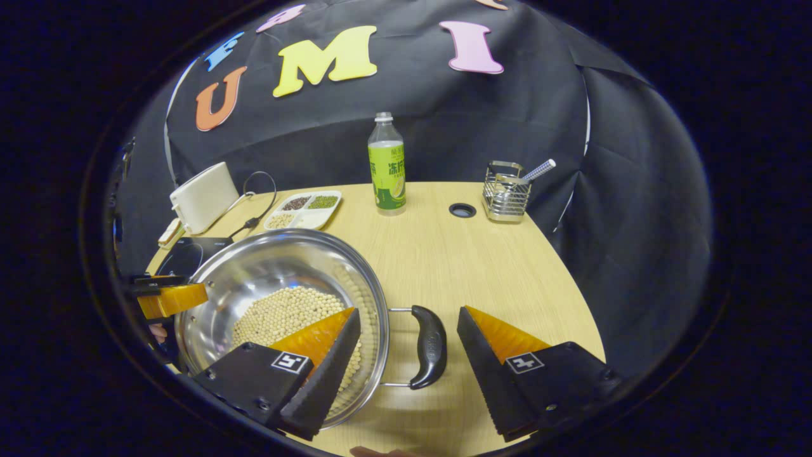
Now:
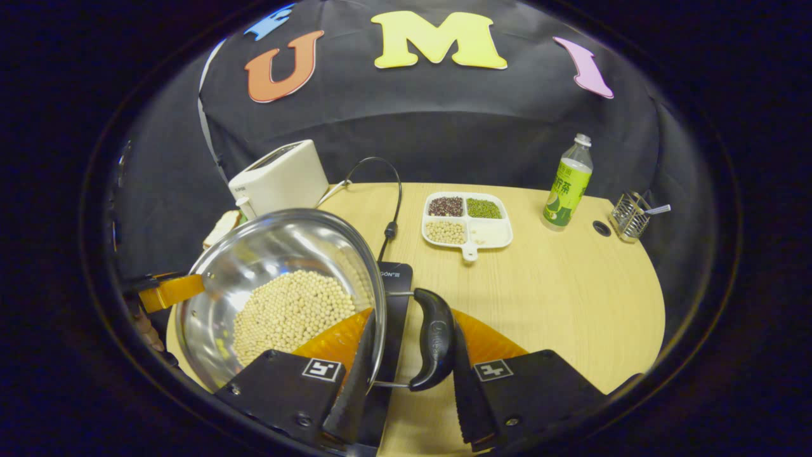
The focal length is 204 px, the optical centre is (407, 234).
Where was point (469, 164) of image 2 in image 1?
[347, 168]
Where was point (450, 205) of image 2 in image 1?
[299, 203]
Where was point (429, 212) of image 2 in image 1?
[281, 209]
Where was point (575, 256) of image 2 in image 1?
[397, 236]
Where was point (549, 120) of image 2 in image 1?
[422, 113]
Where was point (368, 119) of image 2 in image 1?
[268, 140]
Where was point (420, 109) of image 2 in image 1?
[303, 127]
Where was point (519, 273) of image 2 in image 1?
hidden
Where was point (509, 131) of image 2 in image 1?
hidden
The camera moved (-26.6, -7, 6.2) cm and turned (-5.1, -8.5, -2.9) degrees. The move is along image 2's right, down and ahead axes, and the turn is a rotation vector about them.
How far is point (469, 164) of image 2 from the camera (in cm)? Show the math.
Same point in image 1: (347, 168)
Lens distortion: too large to triangulate
Estimated depth ≈ 53.1 cm
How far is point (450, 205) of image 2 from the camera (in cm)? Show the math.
Same point in image 1: (299, 203)
Lens distortion: too large to triangulate
Estimated depth ≈ 38.5 cm
